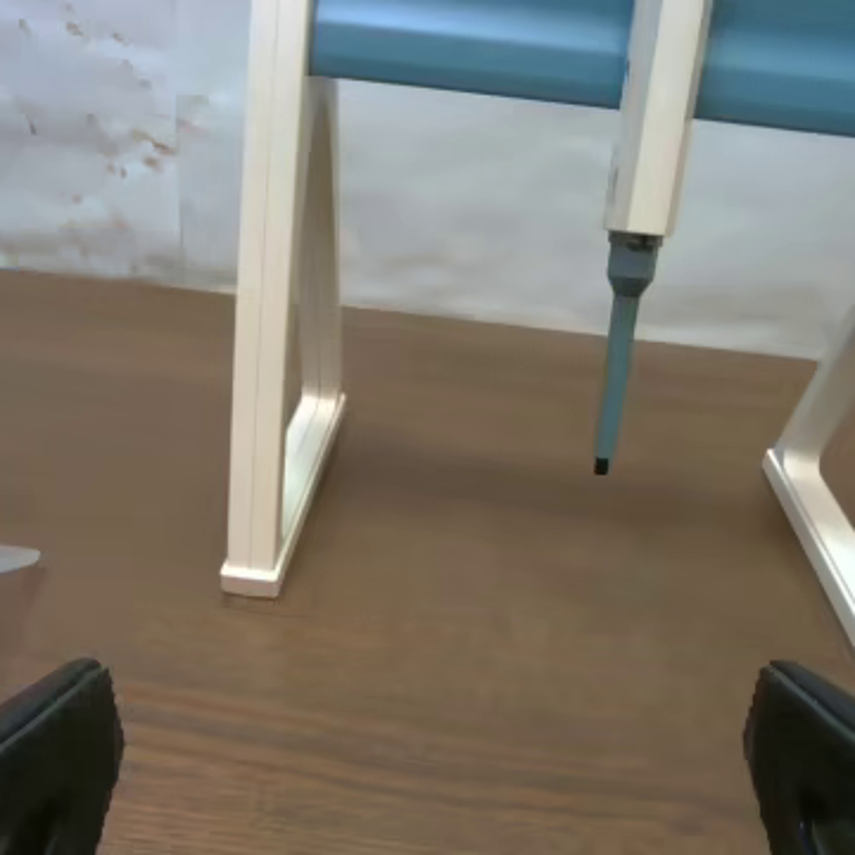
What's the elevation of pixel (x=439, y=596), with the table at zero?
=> 0 millimeters
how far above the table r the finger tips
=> 168 millimeters
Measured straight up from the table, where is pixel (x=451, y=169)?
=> 112 millimeters
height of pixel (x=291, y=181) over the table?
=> 169 millimeters
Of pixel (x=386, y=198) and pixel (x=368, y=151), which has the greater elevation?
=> Pixel (x=368, y=151)
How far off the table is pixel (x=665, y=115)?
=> 207 millimeters
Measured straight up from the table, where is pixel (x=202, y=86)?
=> 150 millimeters
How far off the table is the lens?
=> 246 millimeters
